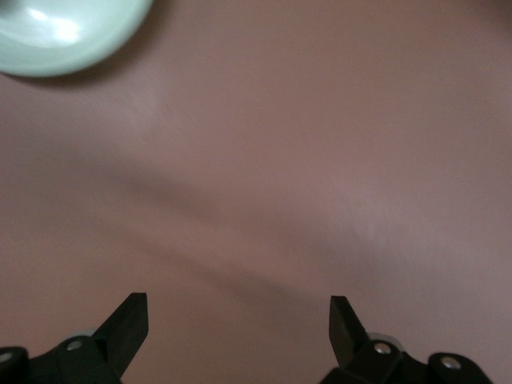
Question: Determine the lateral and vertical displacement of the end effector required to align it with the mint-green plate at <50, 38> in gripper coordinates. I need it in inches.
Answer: Left: 6.3 inches, up: 7.2 inches

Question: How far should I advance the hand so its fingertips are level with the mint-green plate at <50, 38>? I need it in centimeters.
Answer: About 10.2 centimeters

